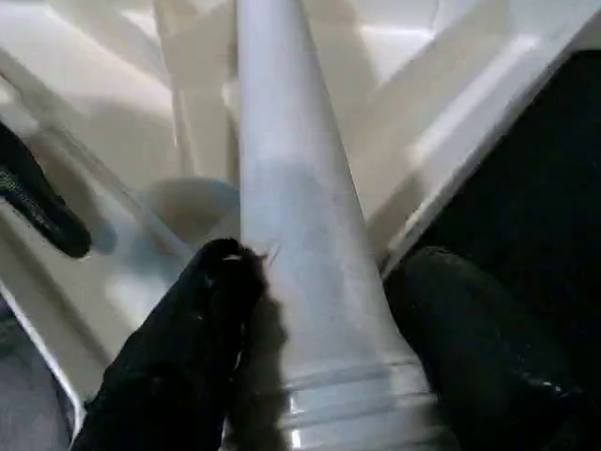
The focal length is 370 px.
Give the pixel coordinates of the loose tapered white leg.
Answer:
(292, 216)

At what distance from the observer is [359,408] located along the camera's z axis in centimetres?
7.8
